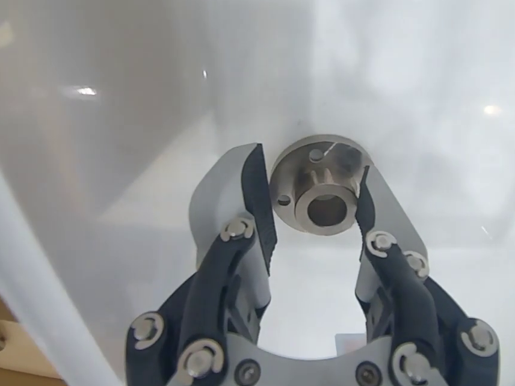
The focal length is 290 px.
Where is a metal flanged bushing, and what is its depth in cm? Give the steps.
Pixel: (317, 176)
Edge pixels: (303, 231), (329, 136)
Size in pixels = sqrt((329 - 303)**2 + (231 - 136)**2) = 98 px
True size ~ 4.8 cm
Depth = focal length * true size / size in pixels = 290 * 4.8 / 98 = 14.2 cm
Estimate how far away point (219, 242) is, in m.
0.093
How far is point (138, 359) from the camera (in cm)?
6.7
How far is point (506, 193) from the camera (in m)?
0.154
